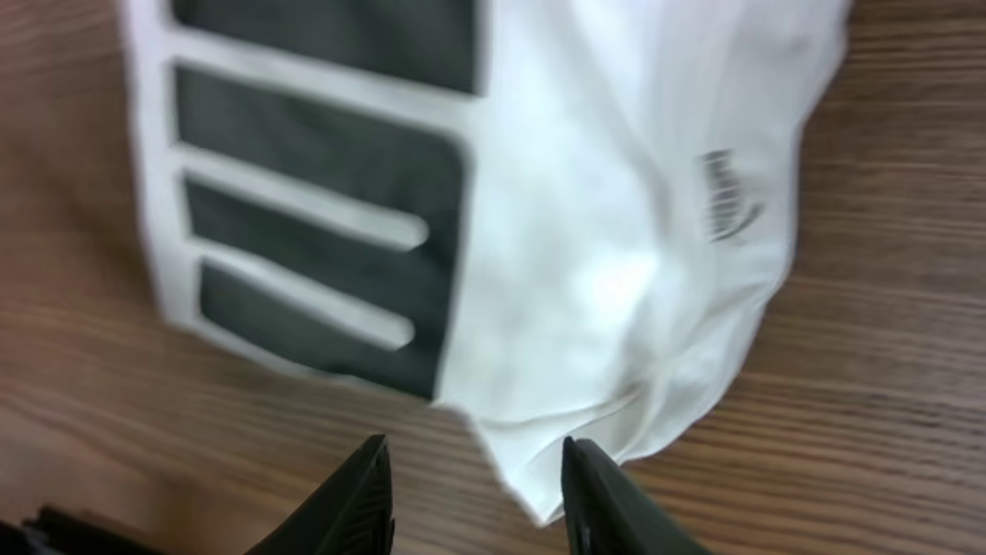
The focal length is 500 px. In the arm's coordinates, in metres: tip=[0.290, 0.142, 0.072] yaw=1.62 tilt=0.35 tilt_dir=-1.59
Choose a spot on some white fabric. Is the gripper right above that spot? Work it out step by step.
White fabric: pixel (610, 299)
Where the gripper would land: (573, 293)
Gap right in the picture ≈ 0.012 m
Gap up in the picture ≈ -0.001 m
Picture right, in the arm's axes = (cos(yaw), sin(yaw)) = (cos(1.62), sin(1.62)) = (-0.049, 0.999)
Picture up, in the arm's axes = (-sin(yaw), cos(yaw)) = (-0.999, -0.049)
Move = gap right × picture right + gap up × picture up = 0.012 × (-0.049, 0.999) + (-0.001) × (-0.999, -0.049) = (0.000, 0.012) m
New position = tip + move = (0.290, 0.142) + (0.000, 0.012) = (0.290, 0.154) m
Distance to move = √(0.000² + 0.012²) = 0.012 m
Lined up (within 0.02 m)? 0.012 < 0.02, so yes
